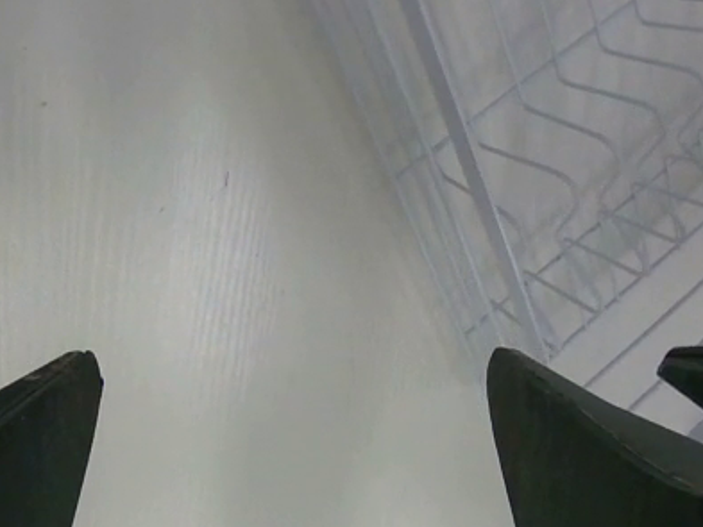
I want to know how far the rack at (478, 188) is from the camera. The rack at (478, 188) sits about 40 cm away.
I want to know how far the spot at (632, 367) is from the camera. The spot at (632, 367) sits about 53 cm away.
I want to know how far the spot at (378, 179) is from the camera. The spot at (378, 179) sits about 36 cm away.
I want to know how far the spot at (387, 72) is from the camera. The spot at (387, 72) sits about 35 cm away.
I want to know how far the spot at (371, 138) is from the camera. The spot at (371, 138) sits about 35 cm away.
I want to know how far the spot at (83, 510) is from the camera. The spot at (83, 510) sits about 32 cm away.
